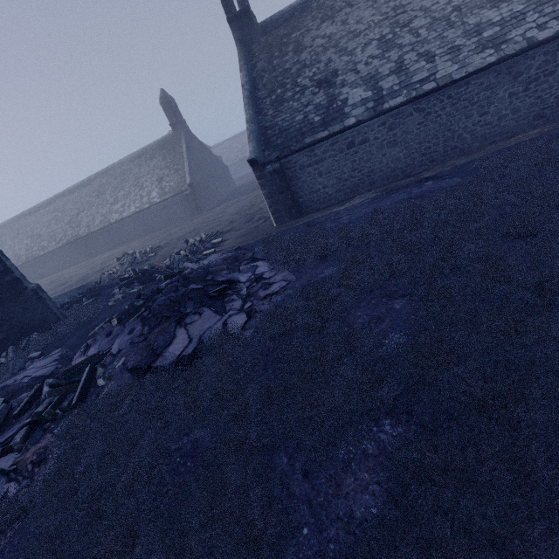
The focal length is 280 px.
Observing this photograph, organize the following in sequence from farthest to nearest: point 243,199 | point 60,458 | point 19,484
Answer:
point 243,199 > point 19,484 > point 60,458

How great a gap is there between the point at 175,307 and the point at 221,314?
1592 millimetres

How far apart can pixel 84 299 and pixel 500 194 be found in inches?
736

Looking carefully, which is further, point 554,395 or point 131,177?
point 131,177

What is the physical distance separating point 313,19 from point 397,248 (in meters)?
14.2

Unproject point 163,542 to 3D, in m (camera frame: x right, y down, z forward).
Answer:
(-1.30, 2.96, 3.14)

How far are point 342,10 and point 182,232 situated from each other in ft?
59.7

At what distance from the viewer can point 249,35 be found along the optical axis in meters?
14.9

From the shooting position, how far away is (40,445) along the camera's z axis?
5.65 meters

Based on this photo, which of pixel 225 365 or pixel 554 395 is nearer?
pixel 554 395

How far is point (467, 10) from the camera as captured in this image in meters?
10.9

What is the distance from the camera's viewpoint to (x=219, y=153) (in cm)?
7544

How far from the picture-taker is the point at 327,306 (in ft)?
18.0

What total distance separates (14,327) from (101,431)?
1131 centimetres

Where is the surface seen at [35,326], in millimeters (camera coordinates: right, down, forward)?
(-10938, 2094, 12523)

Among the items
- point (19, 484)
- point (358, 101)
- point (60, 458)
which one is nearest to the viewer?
point (60, 458)

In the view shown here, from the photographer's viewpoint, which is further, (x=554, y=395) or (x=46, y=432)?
(x=46, y=432)

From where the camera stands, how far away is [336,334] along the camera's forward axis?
190 inches

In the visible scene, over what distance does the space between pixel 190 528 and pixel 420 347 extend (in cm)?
366

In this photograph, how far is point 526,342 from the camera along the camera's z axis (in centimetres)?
325

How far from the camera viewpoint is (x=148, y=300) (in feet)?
31.4

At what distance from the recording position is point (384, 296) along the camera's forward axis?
226 inches

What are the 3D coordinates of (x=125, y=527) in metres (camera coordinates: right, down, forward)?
(-1.86, 3.00, 3.37)
